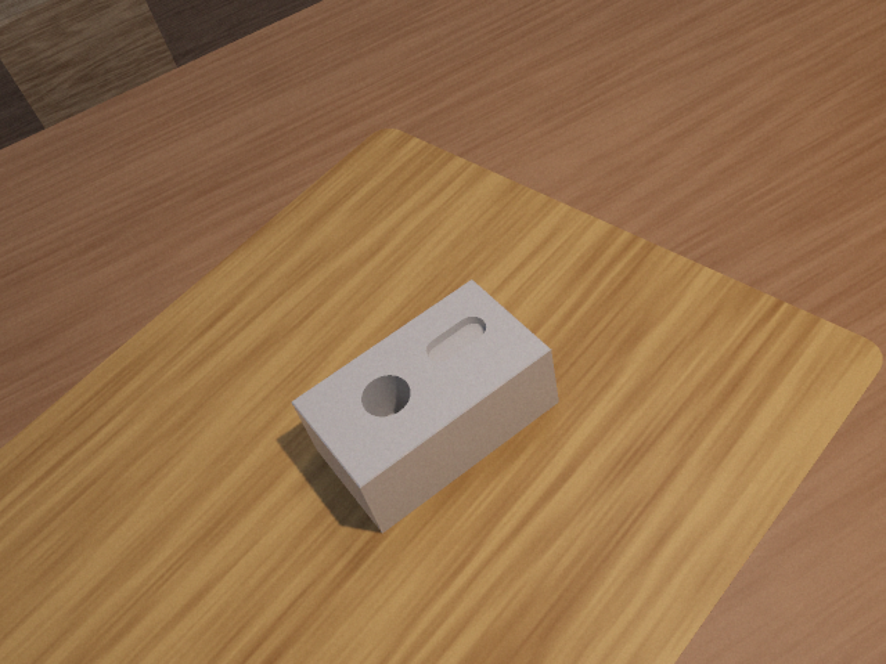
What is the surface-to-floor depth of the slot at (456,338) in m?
0.004
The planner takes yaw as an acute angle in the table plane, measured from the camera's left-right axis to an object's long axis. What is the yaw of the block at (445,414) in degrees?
36
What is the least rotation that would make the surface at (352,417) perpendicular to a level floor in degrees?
90
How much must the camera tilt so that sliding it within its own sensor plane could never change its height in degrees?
40
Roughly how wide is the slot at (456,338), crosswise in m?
0.011
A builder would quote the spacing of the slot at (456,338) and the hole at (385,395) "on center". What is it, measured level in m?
0.034
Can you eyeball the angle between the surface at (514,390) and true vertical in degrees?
0
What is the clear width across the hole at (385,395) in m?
0.018
